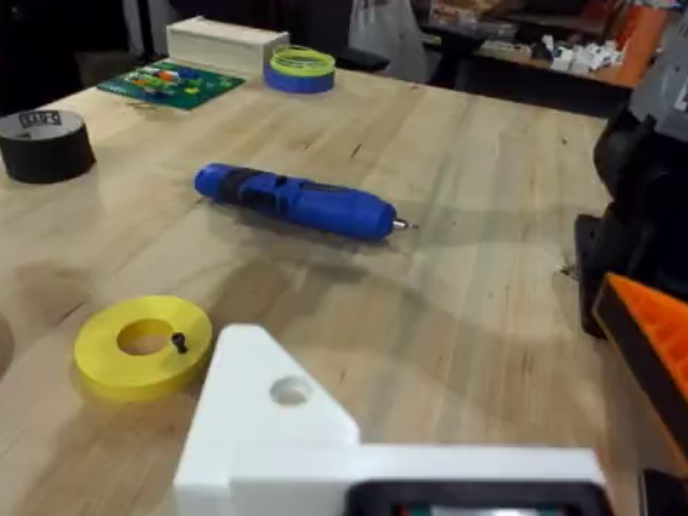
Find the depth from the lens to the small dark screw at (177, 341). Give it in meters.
About 0.349 meters.
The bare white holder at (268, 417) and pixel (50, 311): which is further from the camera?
Pixel (50, 311) is more distant.
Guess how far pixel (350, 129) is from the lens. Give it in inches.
The camera is 29.1 inches from pixel (350, 129).
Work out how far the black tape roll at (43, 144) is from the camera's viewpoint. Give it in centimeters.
Approximately 53.1 centimeters.
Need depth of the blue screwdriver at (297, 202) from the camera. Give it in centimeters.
49.8 centimeters.
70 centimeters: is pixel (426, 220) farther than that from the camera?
No.
